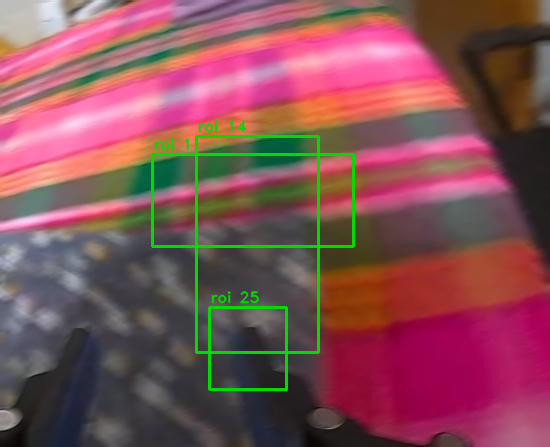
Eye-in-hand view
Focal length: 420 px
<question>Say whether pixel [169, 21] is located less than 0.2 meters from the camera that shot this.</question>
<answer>no</answer>
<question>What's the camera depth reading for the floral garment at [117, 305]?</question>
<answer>0.184 meters</answer>
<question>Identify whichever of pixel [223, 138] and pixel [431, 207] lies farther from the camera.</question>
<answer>pixel [223, 138]</answer>
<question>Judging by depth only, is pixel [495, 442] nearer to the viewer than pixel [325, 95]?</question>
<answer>yes</answer>
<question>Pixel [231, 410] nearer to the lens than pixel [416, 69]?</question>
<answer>yes</answer>
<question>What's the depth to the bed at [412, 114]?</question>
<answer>0.258 meters</answer>
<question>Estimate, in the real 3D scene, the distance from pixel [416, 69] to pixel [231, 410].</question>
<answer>0.264 meters</answer>
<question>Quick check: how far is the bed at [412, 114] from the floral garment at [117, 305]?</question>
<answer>0.209 meters</answer>
